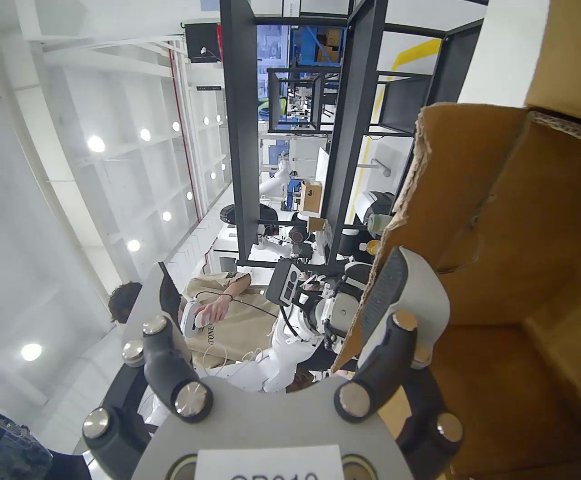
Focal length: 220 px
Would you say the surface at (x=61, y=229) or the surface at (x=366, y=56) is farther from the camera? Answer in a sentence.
The surface at (x=61, y=229) is further away.
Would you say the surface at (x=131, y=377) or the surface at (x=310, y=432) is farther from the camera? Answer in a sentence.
That would be the surface at (x=131, y=377).
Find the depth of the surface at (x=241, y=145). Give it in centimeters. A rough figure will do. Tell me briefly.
About 62 cm.
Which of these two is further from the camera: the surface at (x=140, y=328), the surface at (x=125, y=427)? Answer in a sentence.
The surface at (x=140, y=328) is deeper.
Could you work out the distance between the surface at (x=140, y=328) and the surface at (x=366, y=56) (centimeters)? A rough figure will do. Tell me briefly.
64 cm or so.
